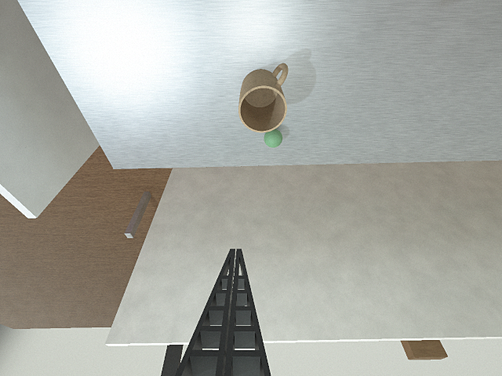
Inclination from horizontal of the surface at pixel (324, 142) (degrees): 0°
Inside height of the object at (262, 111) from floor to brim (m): 0.096 m
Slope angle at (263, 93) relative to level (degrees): 0°
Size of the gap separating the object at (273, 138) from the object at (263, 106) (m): 0.044 m
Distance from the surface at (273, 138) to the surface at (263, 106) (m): 0.071 m
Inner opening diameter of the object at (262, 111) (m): 0.078 m
